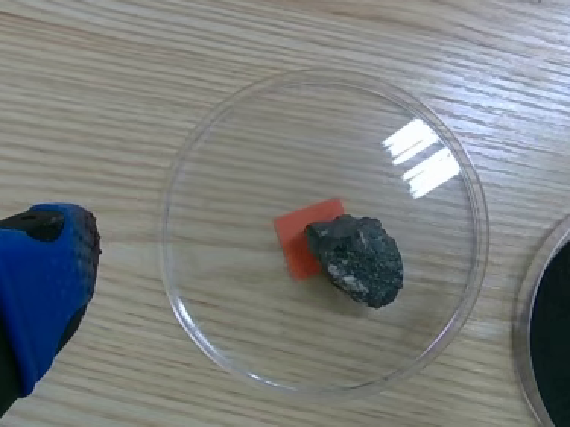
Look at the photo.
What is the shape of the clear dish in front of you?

Round and shallow

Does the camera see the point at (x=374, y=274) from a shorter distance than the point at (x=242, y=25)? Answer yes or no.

yes

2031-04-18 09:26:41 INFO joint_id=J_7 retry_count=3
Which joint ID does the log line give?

The log line gives the joint ID J_7.

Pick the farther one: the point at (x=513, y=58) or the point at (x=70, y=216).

point at (x=513, y=58)

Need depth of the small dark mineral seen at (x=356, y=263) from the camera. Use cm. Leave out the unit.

15.9

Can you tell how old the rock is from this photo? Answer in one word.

Unknown

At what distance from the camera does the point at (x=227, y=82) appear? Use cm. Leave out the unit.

18.7

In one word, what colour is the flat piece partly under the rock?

Red

